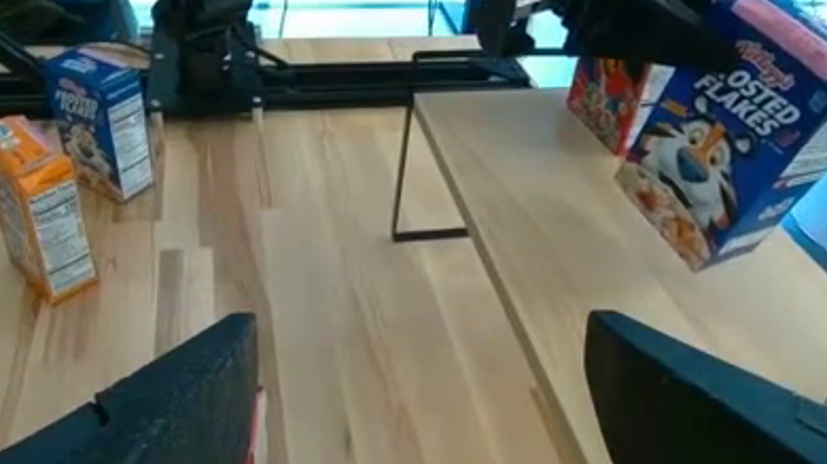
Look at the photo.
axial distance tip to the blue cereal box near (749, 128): 20 centimeters
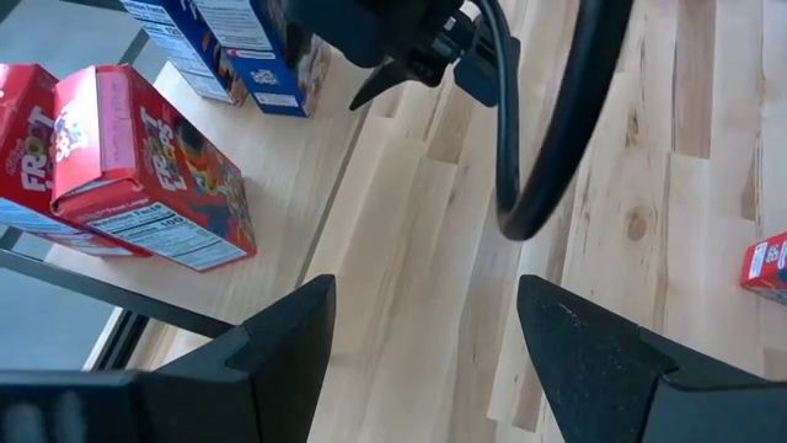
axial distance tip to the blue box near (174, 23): 18 centimeters
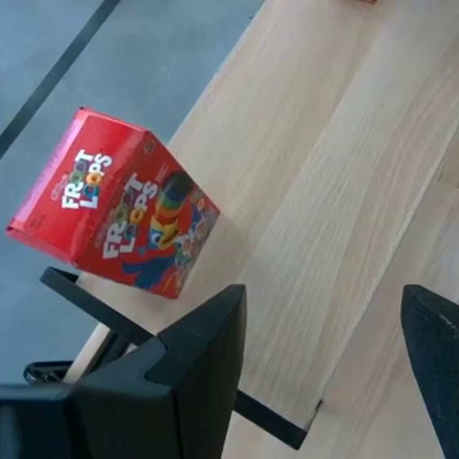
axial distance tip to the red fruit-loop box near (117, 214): 9 centimeters
